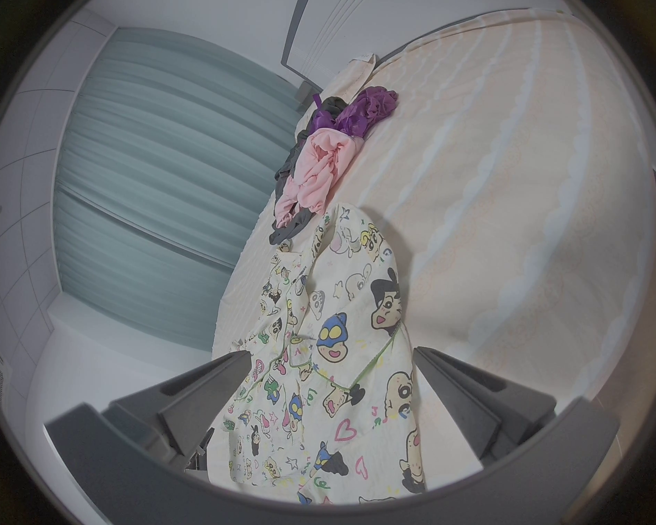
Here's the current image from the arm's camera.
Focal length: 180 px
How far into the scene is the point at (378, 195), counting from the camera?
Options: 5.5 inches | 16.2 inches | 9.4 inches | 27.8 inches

9.4 inches

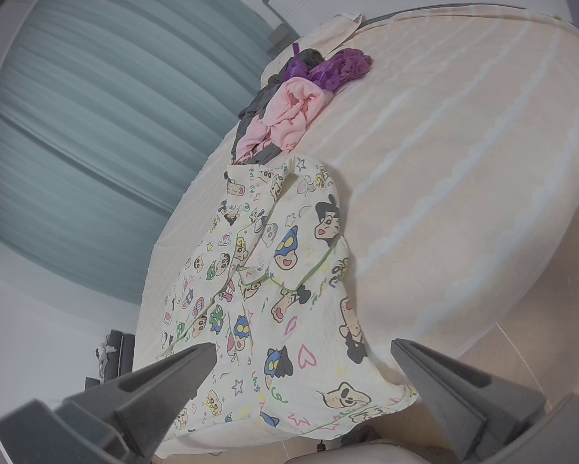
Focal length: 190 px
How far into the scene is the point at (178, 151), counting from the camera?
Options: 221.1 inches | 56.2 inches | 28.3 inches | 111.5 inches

56.2 inches

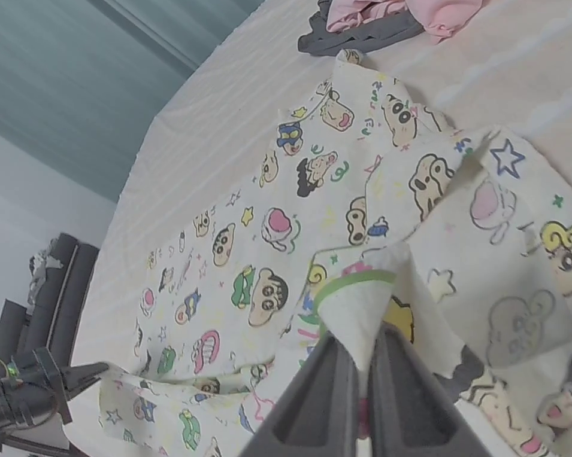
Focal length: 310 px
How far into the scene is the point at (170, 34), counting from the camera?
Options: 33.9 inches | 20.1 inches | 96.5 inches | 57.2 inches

57.2 inches

